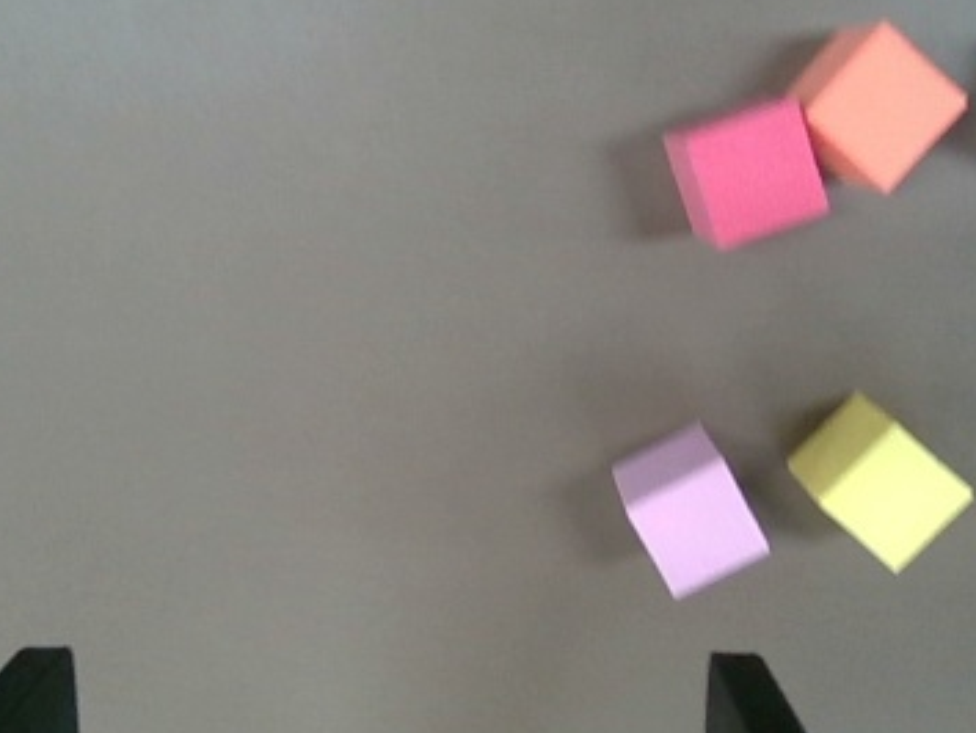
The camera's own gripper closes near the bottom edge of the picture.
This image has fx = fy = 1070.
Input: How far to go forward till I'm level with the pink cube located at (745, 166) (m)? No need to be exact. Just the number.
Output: 0.39
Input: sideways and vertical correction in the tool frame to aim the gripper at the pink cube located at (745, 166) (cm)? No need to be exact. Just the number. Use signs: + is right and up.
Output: 16, 10
